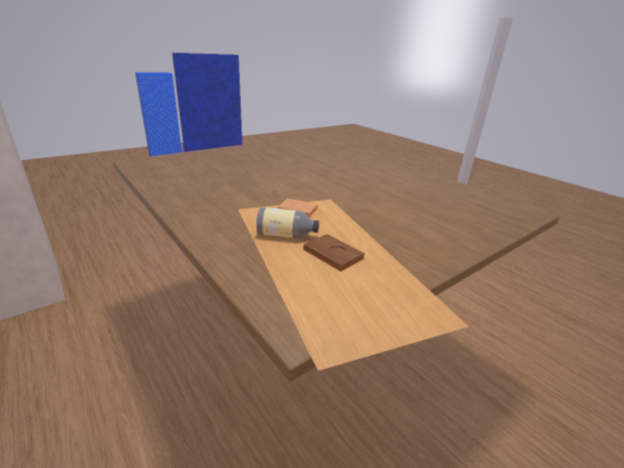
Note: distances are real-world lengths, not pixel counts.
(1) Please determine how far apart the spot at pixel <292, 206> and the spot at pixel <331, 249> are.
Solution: 23.9 centimetres.
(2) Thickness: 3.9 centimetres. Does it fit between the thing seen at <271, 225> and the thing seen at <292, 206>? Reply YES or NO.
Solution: YES.
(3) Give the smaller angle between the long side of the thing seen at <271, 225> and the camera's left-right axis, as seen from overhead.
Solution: 8 deg.
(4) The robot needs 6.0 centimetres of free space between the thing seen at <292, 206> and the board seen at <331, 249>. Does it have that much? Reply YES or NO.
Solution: YES.
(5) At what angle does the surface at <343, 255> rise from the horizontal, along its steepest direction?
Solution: 5 deg.
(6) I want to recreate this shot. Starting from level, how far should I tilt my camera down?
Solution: 28 deg.
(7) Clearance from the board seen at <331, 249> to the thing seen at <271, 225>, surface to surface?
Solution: 1.1 centimetres.
